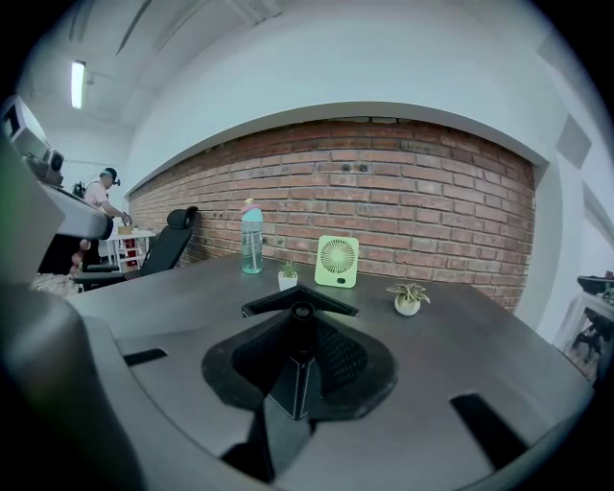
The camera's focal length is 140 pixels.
**Question:** Need to know the nearer one: the black marker at x=302, y=315 or point x=212, y=228. Answer in JSON.
**Answer:** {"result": "black marker at x=302, y=315"}

**Question:** What distance separates point x=368, y=124 from the camera in metres? Answer in JSON.
**Answer:** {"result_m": 0.505}

**Question:** i need the depth for point x=222, y=239
[metres] Answer in JSON.
**Answer:** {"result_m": 0.852}

